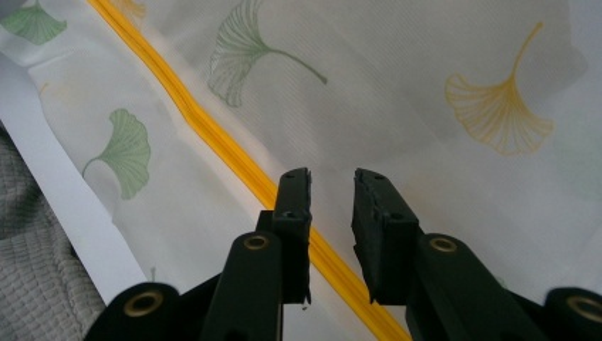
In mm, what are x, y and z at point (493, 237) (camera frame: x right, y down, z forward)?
(96, 34, 153)

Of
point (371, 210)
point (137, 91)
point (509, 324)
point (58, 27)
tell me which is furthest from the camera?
point (58, 27)

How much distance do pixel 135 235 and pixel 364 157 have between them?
145mm

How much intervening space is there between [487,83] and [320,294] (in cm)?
13.2

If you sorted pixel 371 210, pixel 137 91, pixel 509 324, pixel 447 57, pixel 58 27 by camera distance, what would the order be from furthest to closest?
1. pixel 58 27
2. pixel 137 91
3. pixel 447 57
4. pixel 371 210
5. pixel 509 324

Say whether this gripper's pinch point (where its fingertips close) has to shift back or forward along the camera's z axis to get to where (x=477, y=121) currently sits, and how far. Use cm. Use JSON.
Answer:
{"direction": "forward", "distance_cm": 3.8}

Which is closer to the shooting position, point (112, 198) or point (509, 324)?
point (509, 324)

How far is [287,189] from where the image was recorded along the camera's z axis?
0.09 meters

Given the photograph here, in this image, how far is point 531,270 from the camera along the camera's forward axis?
0.491 ft

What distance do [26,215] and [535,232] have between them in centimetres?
39.3

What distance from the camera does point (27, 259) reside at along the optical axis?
0.22 meters

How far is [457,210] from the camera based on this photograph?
15.4 cm

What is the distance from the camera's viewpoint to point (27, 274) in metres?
0.21

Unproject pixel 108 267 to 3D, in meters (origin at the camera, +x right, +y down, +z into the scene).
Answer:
(-0.121, 0.061, 0.193)

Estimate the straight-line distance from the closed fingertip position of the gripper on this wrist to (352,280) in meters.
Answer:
0.07

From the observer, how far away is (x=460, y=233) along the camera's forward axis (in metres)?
0.15

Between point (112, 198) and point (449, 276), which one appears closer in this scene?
point (449, 276)

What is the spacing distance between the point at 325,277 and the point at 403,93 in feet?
0.33

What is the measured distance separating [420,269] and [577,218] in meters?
0.14

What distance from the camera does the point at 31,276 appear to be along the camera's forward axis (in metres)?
0.21

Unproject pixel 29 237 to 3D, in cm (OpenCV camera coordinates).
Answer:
(-20.8, 5.2, 23.5)

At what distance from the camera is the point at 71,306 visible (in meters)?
0.20

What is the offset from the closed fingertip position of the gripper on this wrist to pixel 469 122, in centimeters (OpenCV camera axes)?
(7.4, -3.0, 3.8)

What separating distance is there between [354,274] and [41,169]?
0.24 metres

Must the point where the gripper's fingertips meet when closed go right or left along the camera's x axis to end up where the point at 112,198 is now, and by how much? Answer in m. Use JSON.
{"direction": "left", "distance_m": 0.128}

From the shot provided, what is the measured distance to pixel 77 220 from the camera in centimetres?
20.8
